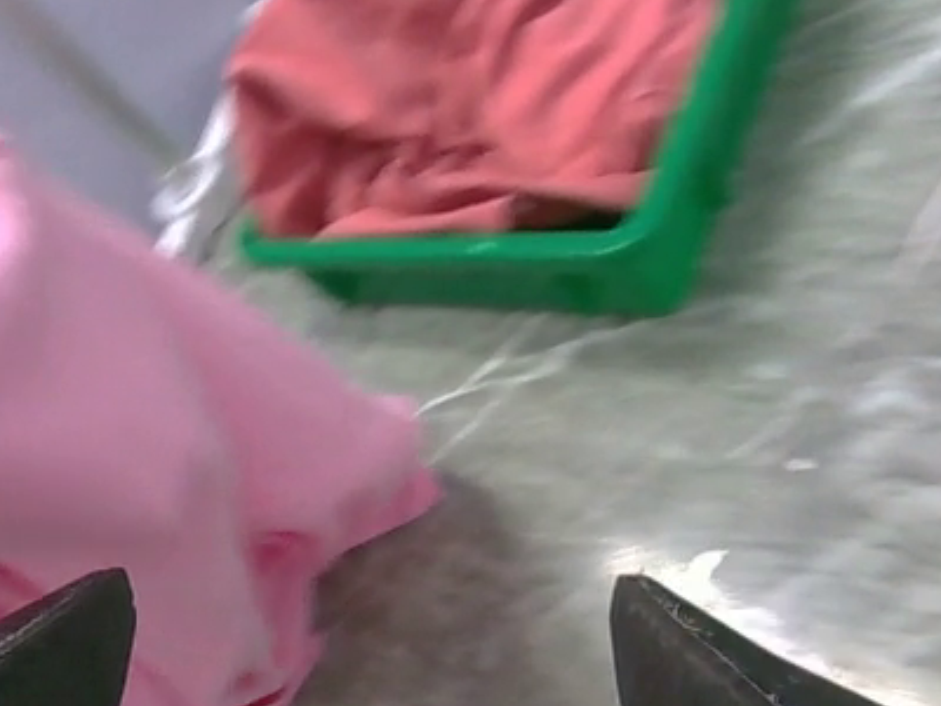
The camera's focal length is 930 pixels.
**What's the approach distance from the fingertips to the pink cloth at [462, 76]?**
35.1 centimetres

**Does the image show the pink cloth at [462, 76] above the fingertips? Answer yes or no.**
yes

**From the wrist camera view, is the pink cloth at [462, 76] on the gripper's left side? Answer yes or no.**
no

